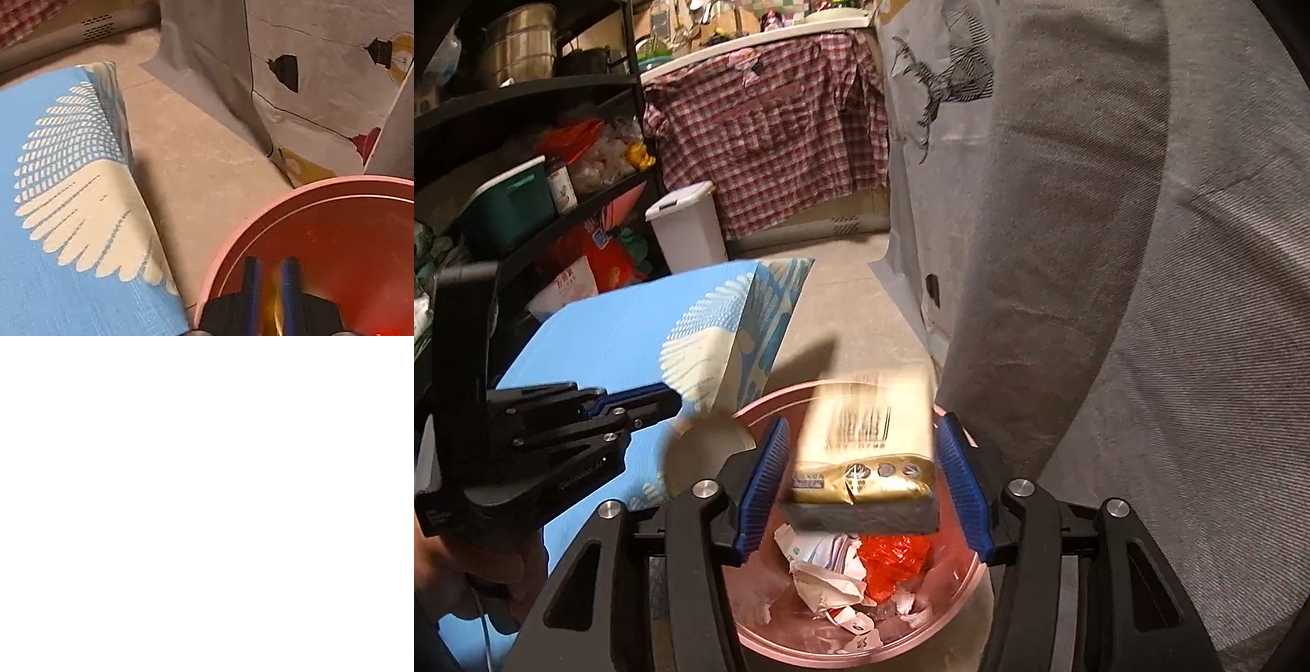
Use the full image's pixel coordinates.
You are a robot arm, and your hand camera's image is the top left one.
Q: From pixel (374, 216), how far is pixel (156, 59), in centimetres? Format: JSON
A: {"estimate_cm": 85.3}
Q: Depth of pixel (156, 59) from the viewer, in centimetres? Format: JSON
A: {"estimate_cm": 102.0}
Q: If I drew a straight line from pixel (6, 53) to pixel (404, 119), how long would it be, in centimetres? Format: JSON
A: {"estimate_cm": 112.6}
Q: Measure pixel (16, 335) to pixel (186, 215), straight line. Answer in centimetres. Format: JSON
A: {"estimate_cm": 47.3}
